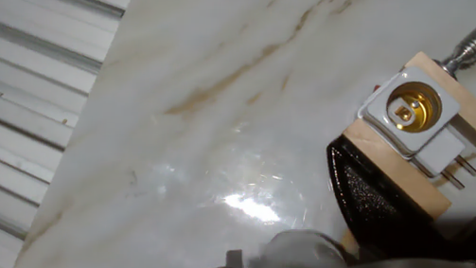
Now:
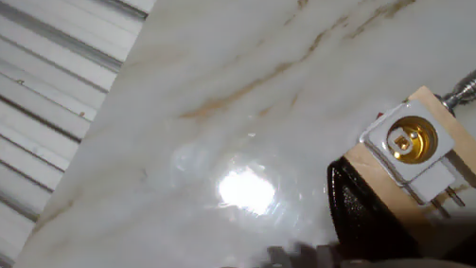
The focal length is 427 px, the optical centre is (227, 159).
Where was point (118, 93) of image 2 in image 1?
[99, 95]
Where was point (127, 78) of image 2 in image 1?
[107, 78]
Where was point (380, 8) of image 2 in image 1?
out of view
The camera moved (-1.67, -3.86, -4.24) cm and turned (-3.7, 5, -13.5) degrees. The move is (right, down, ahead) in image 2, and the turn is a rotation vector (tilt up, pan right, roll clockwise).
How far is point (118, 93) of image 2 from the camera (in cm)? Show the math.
In image 1: (99, 95)
Lens distortion: small
Corrected for the turn = (99, 95) rotated by (3.7, -5, 13.5) degrees = (78, 30)
Disparity in y = 30 − 93 = -63 px
Pixels from centre = 30 − 159 = -129 px
Depth = (focal length × move down − pixels from centre × move ahead) / disparity = (427 × (-3.86) − (-129) × (-4.24)) / (-63) = (-1648.22 − 546.96) / (-63) = -2195.18 / (-63) = 34.8 cm
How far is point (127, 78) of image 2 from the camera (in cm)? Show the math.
In image 1: (107, 78)
Lens distortion: small
Corrected for the turn = (107, 78) rotated by (3.7, -5, 13.5) degrees = (90, 15)
Disparity in y = 15 − 78 = -63 px
Pixels from centre = 15 − 159 = -144 px
Depth = (focal length × move down − pixels from centre × move ahead) / disparity = (427 × (-3.86) − (-144) × (-4.24)) / (-63) = (-1648.22 − 610.56) / (-63) = -2258.78 / (-63) = 35.9 cm
